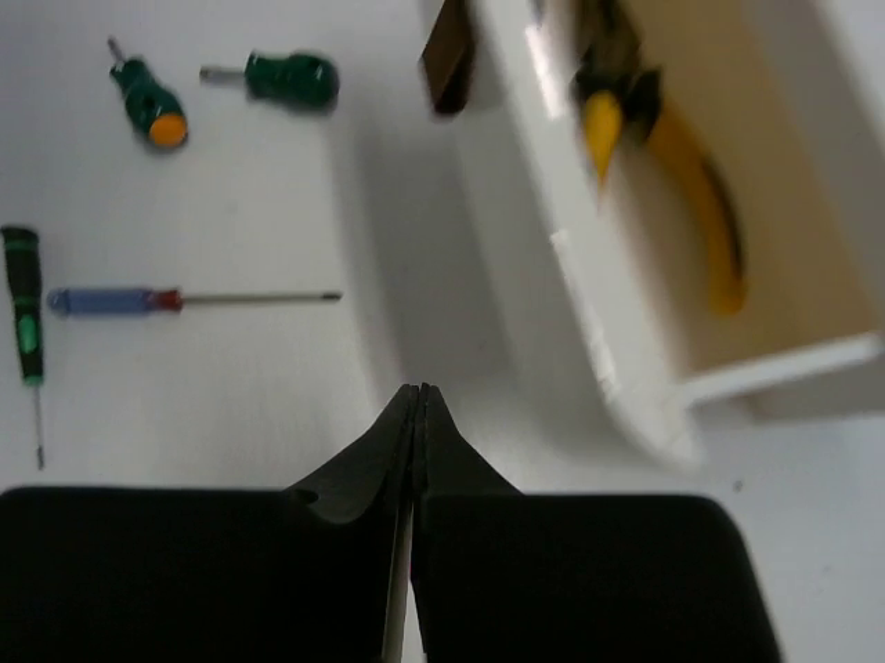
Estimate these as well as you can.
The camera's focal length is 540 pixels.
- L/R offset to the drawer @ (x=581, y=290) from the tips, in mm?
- 37 millimeters right
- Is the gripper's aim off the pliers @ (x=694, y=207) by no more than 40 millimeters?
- No
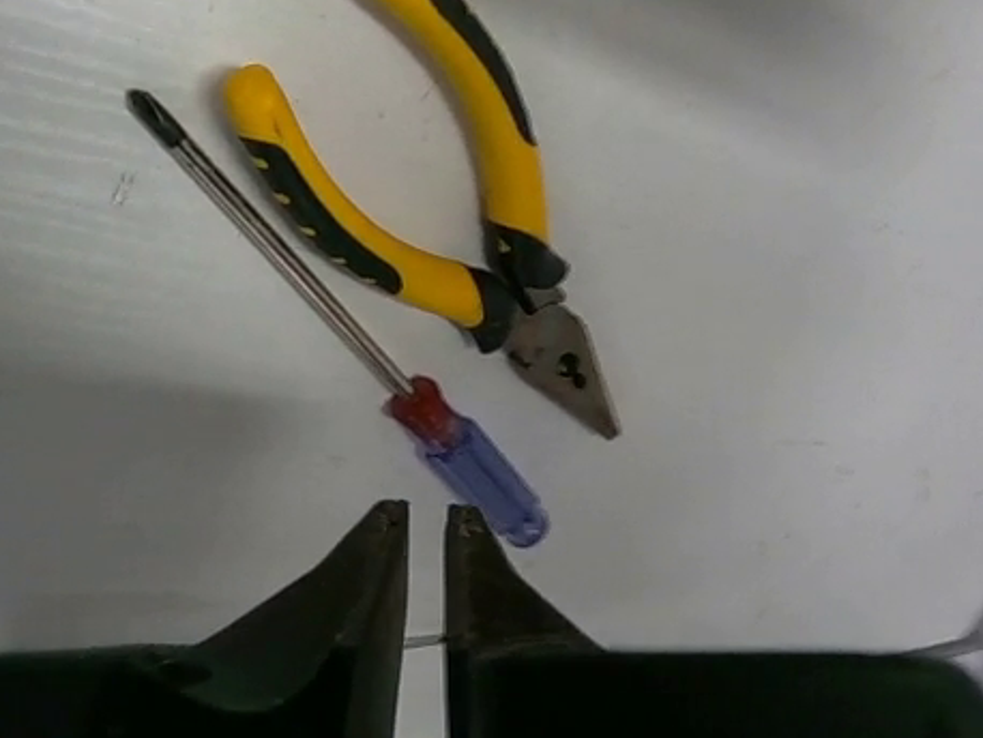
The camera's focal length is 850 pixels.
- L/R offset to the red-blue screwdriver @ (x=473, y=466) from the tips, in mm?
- 10 millimeters right
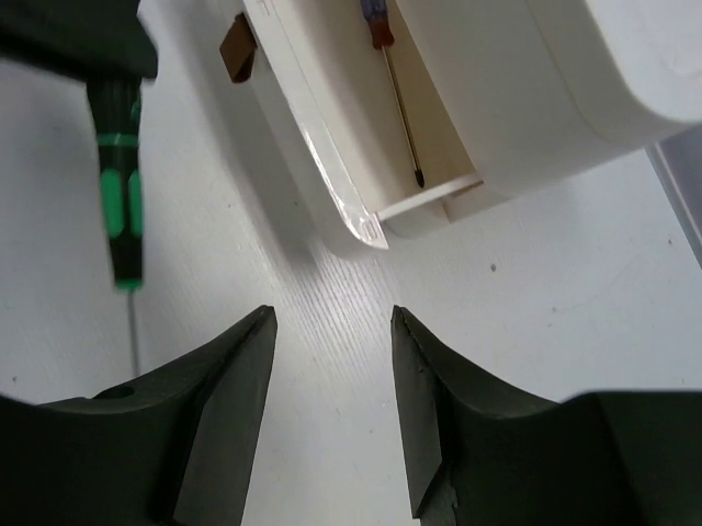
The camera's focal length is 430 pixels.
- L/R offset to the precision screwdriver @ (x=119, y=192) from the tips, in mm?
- 71 millimeters left
